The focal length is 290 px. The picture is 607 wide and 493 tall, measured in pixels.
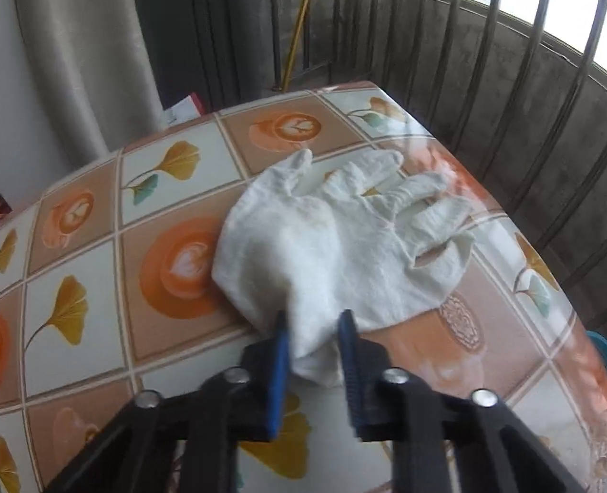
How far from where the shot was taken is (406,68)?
944mm

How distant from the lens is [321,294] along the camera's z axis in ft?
0.409

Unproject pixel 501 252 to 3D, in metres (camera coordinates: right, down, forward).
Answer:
(0.121, 0.004, 0.150)

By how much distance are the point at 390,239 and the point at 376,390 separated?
8.8cm

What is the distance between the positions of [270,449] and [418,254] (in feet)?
0.382

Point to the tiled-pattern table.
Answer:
[72, 264]

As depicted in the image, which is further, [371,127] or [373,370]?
[371,127]

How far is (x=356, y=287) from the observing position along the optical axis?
0.430 ft

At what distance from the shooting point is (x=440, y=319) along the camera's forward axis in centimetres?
12.8

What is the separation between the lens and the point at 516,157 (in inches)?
26.01

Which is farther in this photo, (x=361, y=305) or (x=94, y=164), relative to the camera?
(x=94, y=164)

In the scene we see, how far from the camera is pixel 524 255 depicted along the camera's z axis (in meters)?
0.151

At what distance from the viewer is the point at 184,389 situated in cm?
11.3

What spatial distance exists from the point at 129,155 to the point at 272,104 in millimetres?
141

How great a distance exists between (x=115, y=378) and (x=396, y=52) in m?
1.275

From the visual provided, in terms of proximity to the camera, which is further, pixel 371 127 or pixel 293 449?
pixel 371 127

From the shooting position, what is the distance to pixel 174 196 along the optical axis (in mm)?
184

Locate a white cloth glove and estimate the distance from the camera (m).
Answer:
(339, 245), 0.145 m

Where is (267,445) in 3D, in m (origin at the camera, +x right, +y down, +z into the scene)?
(-0.015, 0.081, 0.099)
